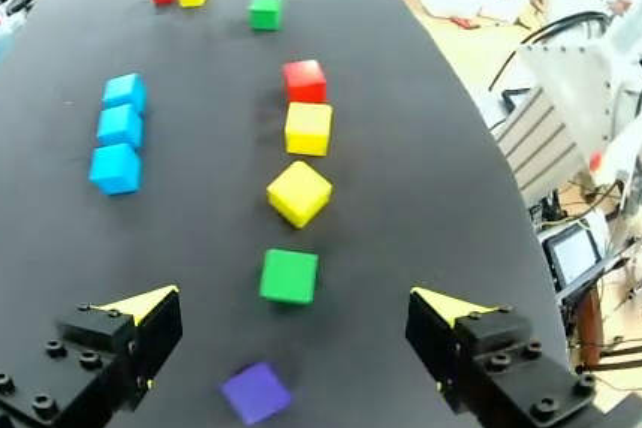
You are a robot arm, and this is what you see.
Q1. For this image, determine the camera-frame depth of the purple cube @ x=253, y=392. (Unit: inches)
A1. 6.0 in

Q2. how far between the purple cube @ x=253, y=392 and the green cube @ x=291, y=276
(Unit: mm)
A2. 77 mm

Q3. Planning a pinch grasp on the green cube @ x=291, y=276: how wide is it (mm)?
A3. 35 mm

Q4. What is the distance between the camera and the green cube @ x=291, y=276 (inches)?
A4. 7.3 in

